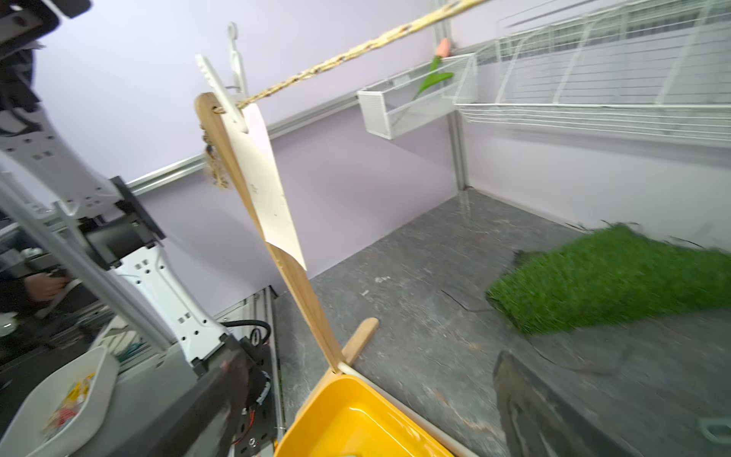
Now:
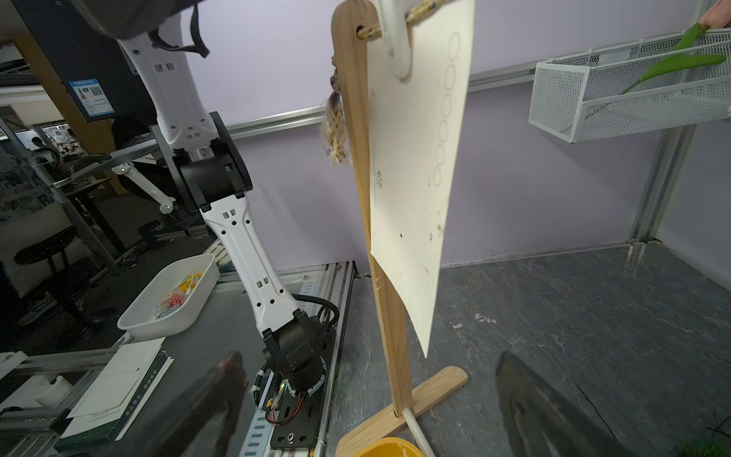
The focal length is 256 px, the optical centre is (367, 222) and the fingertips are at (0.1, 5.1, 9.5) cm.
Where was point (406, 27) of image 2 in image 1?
[237, 109]
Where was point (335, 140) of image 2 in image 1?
[217, 174]
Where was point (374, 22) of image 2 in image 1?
[220, 105]
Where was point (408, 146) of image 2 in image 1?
[260, 165]
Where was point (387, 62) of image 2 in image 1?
[234, 125]
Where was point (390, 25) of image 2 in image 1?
[228, 108]
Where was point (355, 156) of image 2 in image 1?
[234, 180]
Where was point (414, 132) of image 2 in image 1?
[260, 157]
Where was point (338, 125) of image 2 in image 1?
[216, 164]
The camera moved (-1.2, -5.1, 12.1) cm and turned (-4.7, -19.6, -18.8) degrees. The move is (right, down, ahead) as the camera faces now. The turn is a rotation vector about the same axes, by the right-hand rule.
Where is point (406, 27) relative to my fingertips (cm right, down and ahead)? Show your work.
In image 1: (237, 109)
Lens distortion: small
With the camera's turn undone = (237, 109) rotated by (4.7, 19.6, 18.8) degrees = (373, 72)
Disparity in y = 72 - 27 = 45 px
Pixels from centre = 72 - 222 = -150 px
Depth = (focal length * move down - pixels from centre * move ahead) / disparity = (256 * (-5.1) - (-150) * 12.1) / 45 = (-1305.6 - (-1815)) / 45 = 509.4 / 45 = 11.3 cm
Right of the camera ~ 1.7 cm
Down from the camera ~ -8.0 cm
From the fingertips = (right, down, depth) - fingertips = (1.7, -8.0, 11.3) - (0.1, 5.1, 9.5) = (1.6, -13.1, 1.8) cm
Is that point where the fingertips would close? no
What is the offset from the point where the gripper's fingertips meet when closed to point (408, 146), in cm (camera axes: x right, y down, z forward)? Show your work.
In image 1: (260, 165)
Lens distortion: small, but non-square pixels can throw off triangulation
Depth ~ 12.5 cm
Right of the camera ~ 2.0 cm
Down from the camera ~ -3.4 cm
From the fingertips = (right, down, depth) - fingertips = (2.0, -3.4, 12.5) - (0.1, 5.1, 9.5) = (1.9, -8.5, 3.0) cm
Is that point where the fingertips would close? no
